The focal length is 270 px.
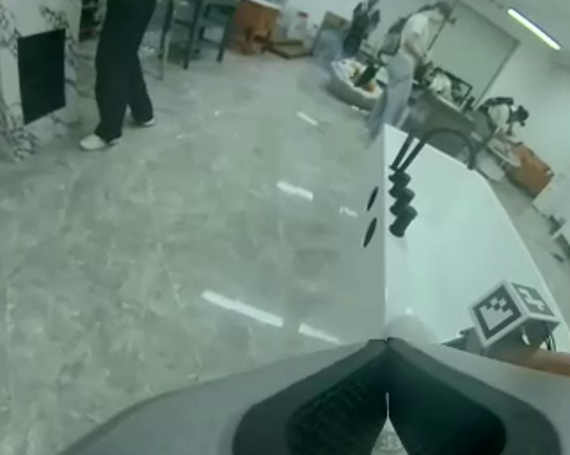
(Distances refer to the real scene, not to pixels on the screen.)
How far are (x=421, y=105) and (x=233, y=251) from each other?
2.33 meters

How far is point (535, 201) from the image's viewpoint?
3071mm

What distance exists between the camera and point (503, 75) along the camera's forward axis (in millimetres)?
3862

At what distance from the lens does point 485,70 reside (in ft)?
13.12

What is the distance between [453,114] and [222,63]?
2651mm

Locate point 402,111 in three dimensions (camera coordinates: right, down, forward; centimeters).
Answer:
(116.1, -122.9, 245.1)

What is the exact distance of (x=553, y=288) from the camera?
168.2 centimetres

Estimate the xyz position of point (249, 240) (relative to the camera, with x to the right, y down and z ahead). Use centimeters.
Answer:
(-16.6, 6.2, 130.4)

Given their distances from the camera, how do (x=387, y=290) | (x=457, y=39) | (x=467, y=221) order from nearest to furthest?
(x=387, y=290) < (x=467, y=221) < (x=457, y=39)

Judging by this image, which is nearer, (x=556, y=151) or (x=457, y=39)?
(x=556, y=151)

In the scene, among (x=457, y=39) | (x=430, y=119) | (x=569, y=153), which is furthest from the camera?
(x=457, y=39)

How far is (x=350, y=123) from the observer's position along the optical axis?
281.5 cm

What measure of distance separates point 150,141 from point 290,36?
4.83m

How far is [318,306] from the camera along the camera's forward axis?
1138mm

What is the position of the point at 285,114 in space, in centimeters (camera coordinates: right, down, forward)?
(-3.7, -103.6, 242.1)

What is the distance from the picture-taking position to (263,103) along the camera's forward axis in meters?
2.45

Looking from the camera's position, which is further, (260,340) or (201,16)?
(201,16)

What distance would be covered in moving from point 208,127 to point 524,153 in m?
5.01

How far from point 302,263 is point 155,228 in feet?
2.21

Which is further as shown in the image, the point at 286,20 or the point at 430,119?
the point at 286,20

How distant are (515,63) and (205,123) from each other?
606.5cm

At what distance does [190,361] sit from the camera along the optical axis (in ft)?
2.89

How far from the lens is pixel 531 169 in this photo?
124.43 inches
